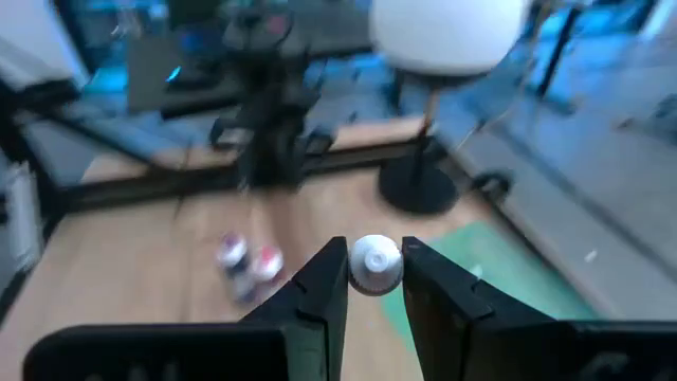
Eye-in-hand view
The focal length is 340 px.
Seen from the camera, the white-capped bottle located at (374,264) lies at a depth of 0.098 metres.
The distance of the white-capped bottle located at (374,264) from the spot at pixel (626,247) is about 2.029 metres.
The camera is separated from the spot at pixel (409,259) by 0.089 metres.
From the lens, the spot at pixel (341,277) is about 0.081 metres away.
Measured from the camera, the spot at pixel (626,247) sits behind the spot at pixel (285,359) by 1.565 metres.
